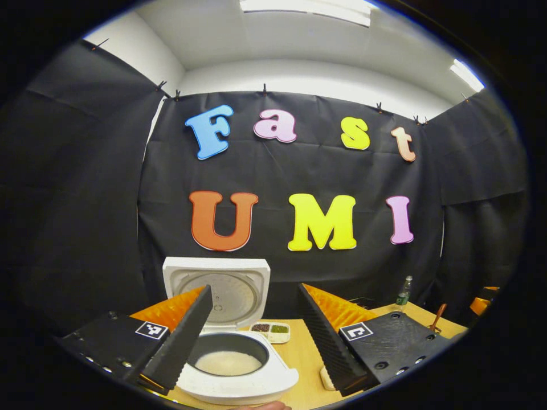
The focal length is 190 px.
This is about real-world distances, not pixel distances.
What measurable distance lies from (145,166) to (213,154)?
1.245ft

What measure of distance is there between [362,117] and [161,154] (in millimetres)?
1130

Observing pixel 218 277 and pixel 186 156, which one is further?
pixel 186 156

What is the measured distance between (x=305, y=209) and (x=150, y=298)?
3.051ft

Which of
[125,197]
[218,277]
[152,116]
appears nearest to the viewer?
[218,277]

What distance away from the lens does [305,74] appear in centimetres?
93.4

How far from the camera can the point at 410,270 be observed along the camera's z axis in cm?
73.7

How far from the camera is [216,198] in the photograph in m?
0.778

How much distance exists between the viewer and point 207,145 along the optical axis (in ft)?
2.642

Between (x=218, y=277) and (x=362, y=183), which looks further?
(x=362, y=183)

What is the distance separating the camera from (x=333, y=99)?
2.841 ft

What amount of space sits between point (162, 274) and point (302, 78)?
154.5 cm

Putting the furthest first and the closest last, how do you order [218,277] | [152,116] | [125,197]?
[152,116]
[125,197]
[218,277]

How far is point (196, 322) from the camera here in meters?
0.092

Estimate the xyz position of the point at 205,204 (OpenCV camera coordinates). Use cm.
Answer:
(-29.9, -0.2, 77.0)

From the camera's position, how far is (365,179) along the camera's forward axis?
2.677 ft

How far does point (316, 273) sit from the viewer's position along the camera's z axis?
2.487 feet

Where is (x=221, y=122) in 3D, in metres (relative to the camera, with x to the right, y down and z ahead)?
(-0.258, -0.483, 0.821)

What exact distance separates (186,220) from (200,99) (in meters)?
0.790

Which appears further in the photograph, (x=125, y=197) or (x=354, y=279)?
(x=354, y=279)

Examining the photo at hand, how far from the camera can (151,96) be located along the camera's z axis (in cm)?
69.1

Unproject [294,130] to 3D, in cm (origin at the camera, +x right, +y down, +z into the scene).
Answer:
(11.2, -42.8, 84.3)

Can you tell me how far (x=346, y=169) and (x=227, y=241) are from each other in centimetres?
66.9
